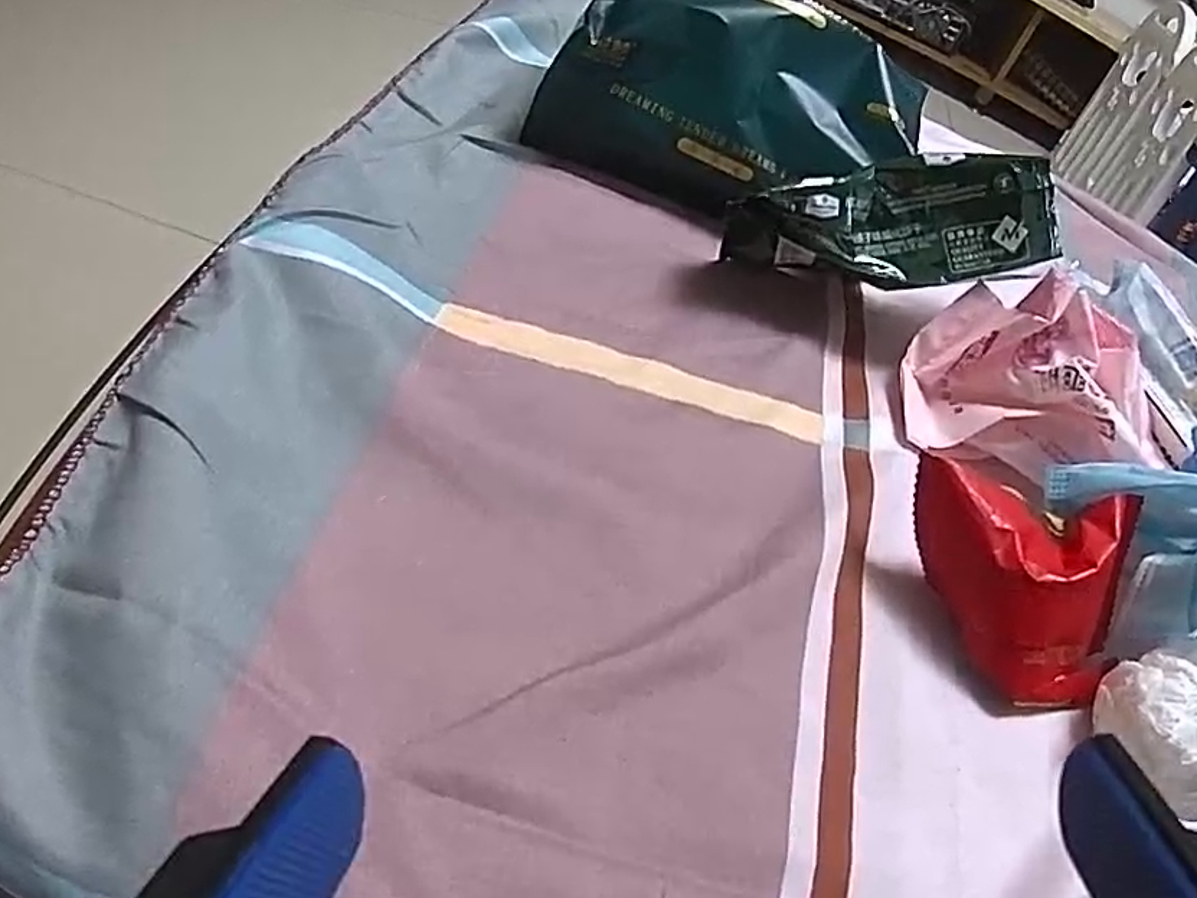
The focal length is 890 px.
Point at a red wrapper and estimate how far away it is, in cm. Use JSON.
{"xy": [1027, 584], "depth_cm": 23.2}
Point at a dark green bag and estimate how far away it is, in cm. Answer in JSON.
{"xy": [699, 84], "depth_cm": 31.3}
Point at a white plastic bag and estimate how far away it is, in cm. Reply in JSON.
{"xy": [1155, 702], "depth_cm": 22.3}
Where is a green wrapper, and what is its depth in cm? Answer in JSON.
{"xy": [978, 214], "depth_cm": 31.7}
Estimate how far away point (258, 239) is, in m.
0.235
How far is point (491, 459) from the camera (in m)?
0.233
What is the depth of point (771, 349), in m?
0.310
